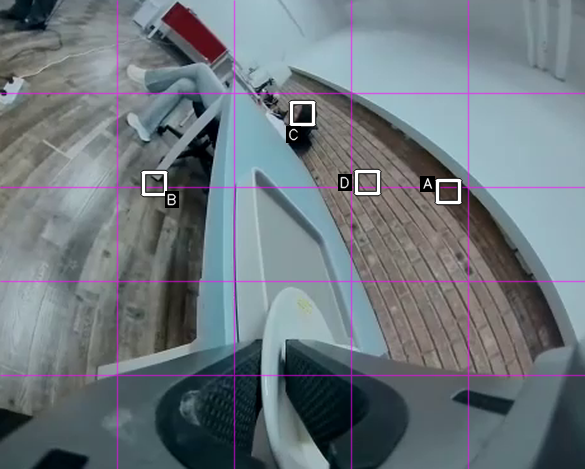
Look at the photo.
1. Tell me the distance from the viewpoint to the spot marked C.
135.9cm
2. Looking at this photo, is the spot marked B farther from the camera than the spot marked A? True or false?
true
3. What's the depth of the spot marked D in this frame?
113.6cm
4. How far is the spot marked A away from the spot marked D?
45.8cm
